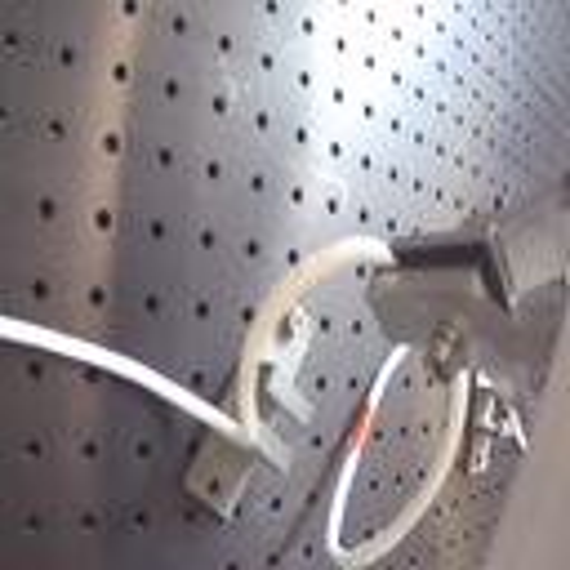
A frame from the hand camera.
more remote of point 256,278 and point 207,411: point 256,278
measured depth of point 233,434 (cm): 20.2
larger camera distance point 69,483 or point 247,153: point 247,153
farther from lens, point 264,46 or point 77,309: point 264,46
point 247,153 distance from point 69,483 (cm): 14.1
